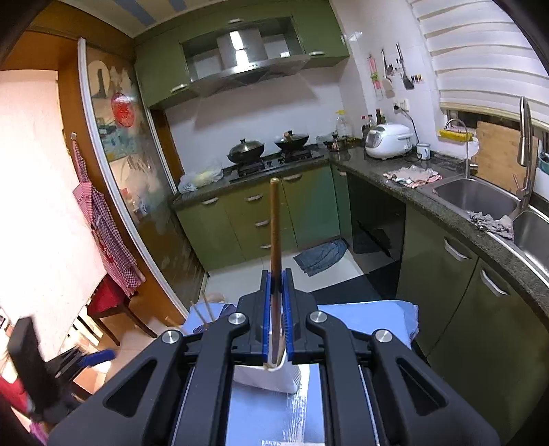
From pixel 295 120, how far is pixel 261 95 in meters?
0.412

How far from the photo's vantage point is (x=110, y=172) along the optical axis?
2.792 feet

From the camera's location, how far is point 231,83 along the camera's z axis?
1.488 meters

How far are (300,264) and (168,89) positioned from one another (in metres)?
1.860

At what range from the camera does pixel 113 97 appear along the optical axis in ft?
2.925

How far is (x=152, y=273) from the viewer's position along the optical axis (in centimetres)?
112.8

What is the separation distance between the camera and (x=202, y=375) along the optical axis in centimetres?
5.0

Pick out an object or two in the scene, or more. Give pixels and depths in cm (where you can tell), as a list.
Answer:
- dark wooden chopstick (274, 226)
- holder (270, 377): 26.0 cm
- chair (109, 305): 113.3 cm

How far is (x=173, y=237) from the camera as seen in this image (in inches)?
58.77

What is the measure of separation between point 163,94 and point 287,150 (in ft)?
3.828

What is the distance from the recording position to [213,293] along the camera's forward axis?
56.89 inches

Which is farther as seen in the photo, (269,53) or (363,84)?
(269,53)

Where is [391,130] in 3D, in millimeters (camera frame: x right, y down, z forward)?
(735, -595, 1061)

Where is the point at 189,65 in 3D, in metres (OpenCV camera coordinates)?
(-0.718, -1.389, 1.319)

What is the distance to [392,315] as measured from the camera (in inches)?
16.00

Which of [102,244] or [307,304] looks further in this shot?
[102,244]

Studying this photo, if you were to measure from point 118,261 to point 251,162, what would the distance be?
128.8cm

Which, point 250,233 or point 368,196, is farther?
point 250,233
